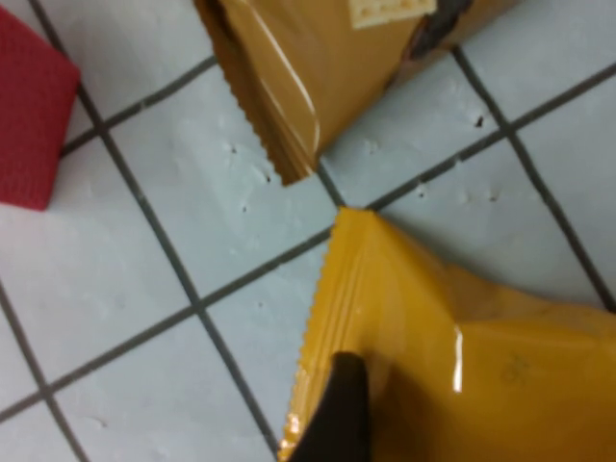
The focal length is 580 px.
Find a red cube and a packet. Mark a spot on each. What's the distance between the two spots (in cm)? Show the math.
Red cube: at (39, 81), depth: about 12.6 cm
Packet: at (486, 371), depth: about 10.2 cm
Difference across the image: about 10.5 cm
Depth difference = 12.6 - 10.2 = 2.4 cm
Straight-line distance = sqrt(difference across the image^2 + depth difference^2) = sqrt(10.5^2 + 2.4^2) = 10.8 cm
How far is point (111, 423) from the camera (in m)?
0.135
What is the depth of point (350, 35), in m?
0.121
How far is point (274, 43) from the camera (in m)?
0.122
